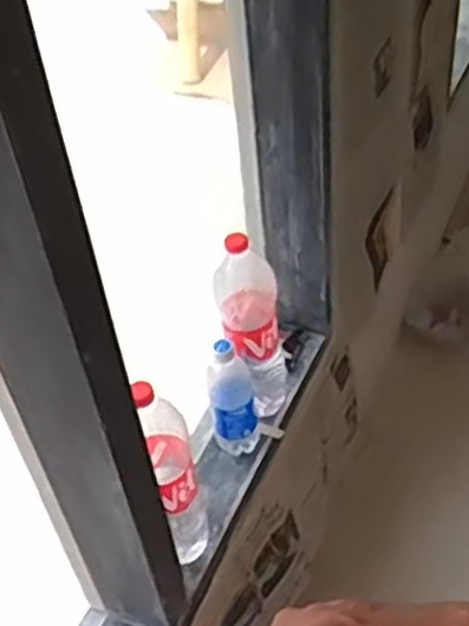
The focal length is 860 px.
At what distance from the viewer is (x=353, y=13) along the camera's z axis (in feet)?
3.977

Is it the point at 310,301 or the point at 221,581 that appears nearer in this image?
the point at 221,581

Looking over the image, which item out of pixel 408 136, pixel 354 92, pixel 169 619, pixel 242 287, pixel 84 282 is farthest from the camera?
pixel 408 136

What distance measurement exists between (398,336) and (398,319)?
4.4cm

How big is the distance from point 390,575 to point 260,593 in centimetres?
86.6

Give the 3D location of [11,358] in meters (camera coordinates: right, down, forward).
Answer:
(-0.195, 0.041, 0.754)

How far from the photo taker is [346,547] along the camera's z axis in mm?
2047

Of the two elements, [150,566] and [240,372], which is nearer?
[150,566]

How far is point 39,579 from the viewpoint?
1630 mm

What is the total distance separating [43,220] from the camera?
2.081 feet

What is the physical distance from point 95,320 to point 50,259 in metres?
0.080

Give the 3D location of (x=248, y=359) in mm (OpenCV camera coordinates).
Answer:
(20, 67, 1200)

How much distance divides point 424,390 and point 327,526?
1.344ft

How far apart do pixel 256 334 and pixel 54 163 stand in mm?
600

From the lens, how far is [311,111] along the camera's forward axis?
115.3cm

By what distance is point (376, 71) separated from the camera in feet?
4.358

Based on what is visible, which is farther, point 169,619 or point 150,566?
point 169,619

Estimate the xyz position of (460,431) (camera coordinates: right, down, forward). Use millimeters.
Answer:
(533, 282, 2015)

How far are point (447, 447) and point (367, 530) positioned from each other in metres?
0.278

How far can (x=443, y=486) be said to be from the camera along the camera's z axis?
80.69 inches

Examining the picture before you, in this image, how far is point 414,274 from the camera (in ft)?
6.184

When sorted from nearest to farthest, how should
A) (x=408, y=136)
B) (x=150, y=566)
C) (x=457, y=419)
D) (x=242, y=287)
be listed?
(x=150, y=566) → (x=242, y=287) → (x=408, y=136) → (x=457, y=419)

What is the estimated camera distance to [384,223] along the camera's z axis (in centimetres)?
160.1
